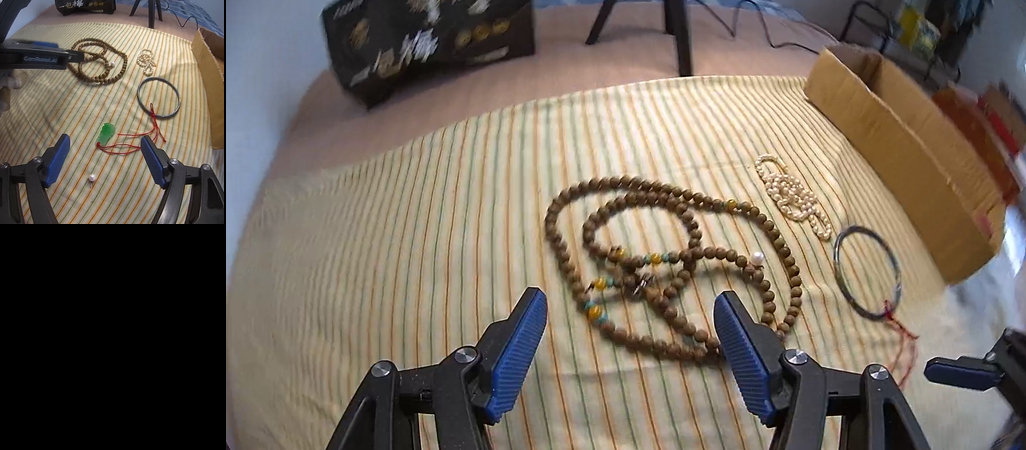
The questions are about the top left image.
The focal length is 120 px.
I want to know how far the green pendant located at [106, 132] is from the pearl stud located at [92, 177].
Around 5.8 centimeters, point to point.

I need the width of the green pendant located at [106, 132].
1.5 centimeters, roughly.

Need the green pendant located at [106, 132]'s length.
Roughly 3.0 centimeters at its longest.

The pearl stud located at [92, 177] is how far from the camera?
The camera is 12.1 centimeters from the pearl stud located at [92, 177].

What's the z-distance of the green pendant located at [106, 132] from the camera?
The green pendant located at [106, 132] sits about 14.8 centimeters away.

